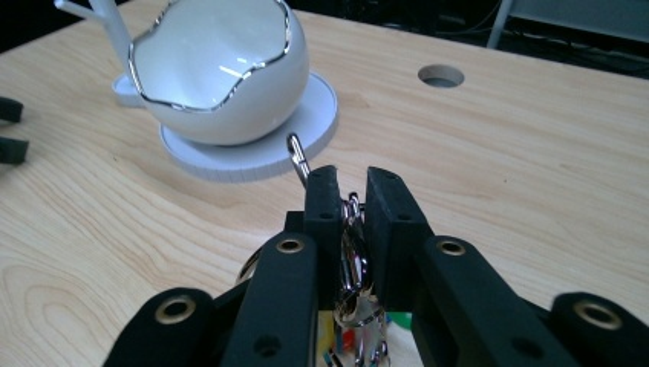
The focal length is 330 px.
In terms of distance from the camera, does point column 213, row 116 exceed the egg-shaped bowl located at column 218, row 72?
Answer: no
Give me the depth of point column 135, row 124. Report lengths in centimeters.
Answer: 33.4 cm
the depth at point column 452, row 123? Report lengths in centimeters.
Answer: 31.0 cm
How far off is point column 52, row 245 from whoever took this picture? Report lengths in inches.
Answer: 9.5 in
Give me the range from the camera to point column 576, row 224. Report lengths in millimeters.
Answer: 231 mm
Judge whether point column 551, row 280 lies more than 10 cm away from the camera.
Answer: yes
